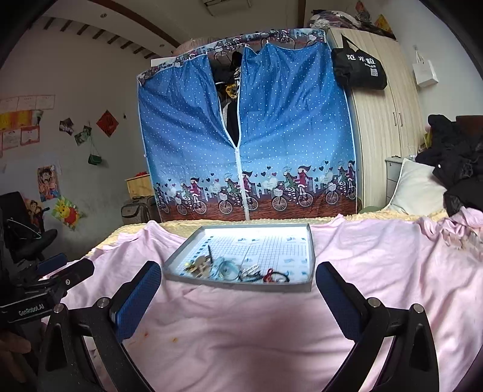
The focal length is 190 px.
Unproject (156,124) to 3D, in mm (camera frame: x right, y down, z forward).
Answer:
(-628, -661, 1211)

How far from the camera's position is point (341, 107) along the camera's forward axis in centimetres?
89.5

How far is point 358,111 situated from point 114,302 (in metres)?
1.38

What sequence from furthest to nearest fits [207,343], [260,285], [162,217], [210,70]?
[162,217]
[210,70]
[260,285]
[207,343]

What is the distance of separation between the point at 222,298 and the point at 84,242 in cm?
215.8

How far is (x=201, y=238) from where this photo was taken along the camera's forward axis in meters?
0.59

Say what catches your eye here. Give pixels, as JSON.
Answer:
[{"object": "red cord", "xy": [269, 277]}]

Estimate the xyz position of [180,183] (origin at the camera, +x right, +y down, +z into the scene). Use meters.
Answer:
(-0.422, -0.188, 1.291)

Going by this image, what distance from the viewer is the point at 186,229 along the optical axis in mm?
687

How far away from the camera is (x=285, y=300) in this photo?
29.6 cm

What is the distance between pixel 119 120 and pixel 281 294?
3005 millimetres

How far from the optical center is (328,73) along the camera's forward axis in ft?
2.77

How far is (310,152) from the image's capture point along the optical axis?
3.326 ft

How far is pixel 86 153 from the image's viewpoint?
5.350 feet

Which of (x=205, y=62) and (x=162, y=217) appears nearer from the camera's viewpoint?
(x=205, y=62)

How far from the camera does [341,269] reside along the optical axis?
0.33 meters

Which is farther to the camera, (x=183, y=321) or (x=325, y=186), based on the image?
(x=325, y=186)

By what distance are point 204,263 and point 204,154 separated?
93.8 centimetres
